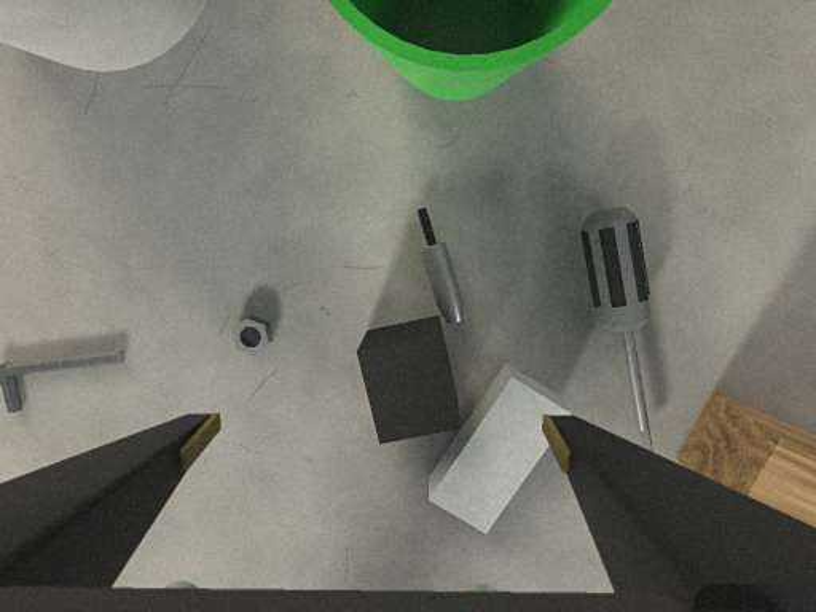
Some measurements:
[INFO] in-hand camera vertical offset from the gripper axis to the spot at (807, 3): 12.0 centimeters up
[INFO] in-hand camera vertical offset from the gripper axis to the nut: 0.2 centimeters up
[INFO] in-hand camera vertical offset from the gripper axis to the block at (754, 456): 2.5 centimeters down
[INFO] in-hand camera vertical offset from the gripper axis to the screwdriver: 2.5 centimeters up
[INFO] in-hand camera vertical offset from the gripper axis to the block at (494, 450): 3.5 centimeters down
[INFO] in-hand camera vertical offset from the gripper axis to the plug: 2.9 centimeters up
[INFO] sideways and up-down TCP shift to the spot at (754, 300): 13.5 centimeters to the right, 1.8 centimeters up
[INFO] gripper lateral delta to the block at (754, 456): 11.8 centimeters to the right
